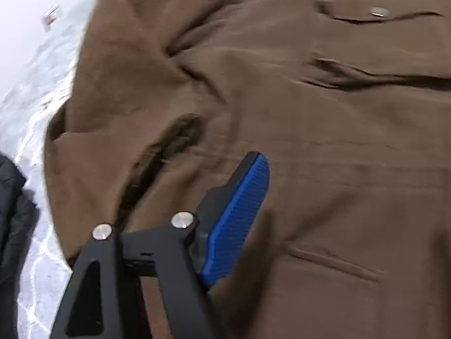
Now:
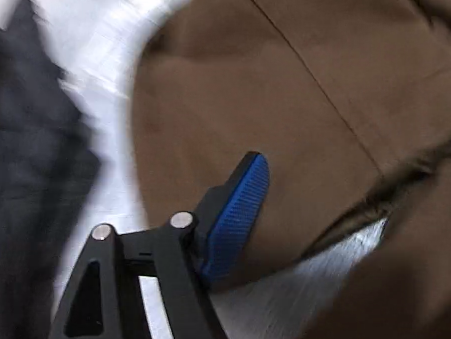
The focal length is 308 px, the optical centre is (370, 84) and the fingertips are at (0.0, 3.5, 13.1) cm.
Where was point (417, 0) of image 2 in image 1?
[187, 71]
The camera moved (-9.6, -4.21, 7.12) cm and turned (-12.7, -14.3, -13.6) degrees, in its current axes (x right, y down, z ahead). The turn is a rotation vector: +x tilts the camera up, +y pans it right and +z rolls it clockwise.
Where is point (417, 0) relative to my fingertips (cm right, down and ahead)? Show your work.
Match in image 1: (187, 71)
Lens distortion: too large to triangulate
Estimated depth ≈ 14.2 cm
Right of the camera ≈ 2.3 cm
Down from the camera ≈ -4.0 cm
From the fingertips = (right, down, depth) - fingertips = (2.3, -4.0, 14.2) - (0.0, 3.5, 13.1) = (2.3, -7.5, 1.1) cm
Between the fingers? no
